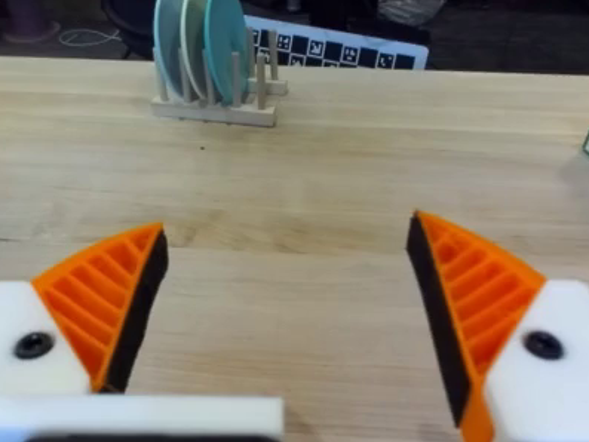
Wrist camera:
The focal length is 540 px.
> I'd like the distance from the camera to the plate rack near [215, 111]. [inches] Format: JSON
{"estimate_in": 21.1}
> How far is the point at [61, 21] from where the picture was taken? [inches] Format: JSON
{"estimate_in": 114.6}
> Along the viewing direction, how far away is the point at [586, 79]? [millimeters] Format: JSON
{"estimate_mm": 630}
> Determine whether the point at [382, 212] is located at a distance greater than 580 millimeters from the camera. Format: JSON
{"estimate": false}
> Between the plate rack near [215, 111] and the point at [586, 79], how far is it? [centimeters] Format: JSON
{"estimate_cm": 42.8}
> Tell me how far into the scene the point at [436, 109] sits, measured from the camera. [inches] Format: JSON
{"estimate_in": 22.6}
